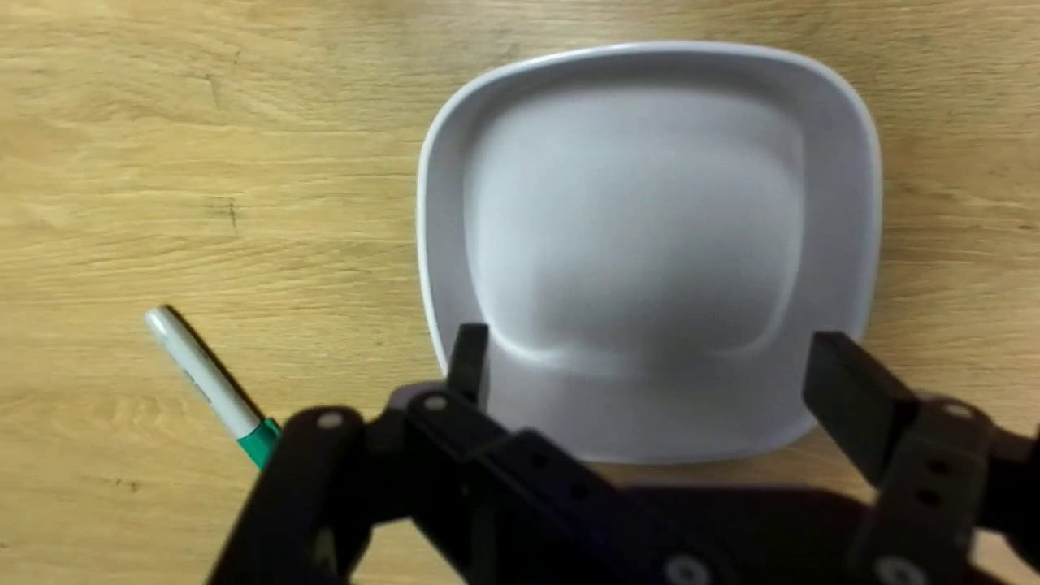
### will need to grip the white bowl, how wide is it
approx. 176 mm

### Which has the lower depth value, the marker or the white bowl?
the white bowl

